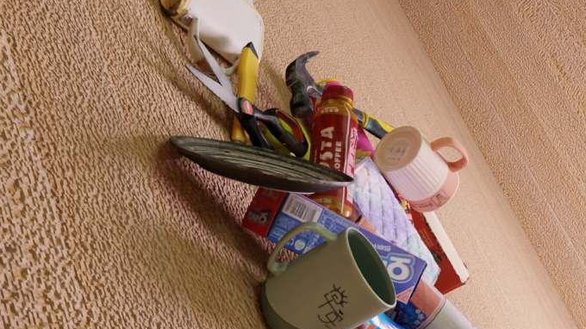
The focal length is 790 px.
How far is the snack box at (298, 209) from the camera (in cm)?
82.5
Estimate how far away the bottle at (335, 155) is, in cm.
96.3
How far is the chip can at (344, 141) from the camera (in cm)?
116.5
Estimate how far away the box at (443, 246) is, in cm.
130.4
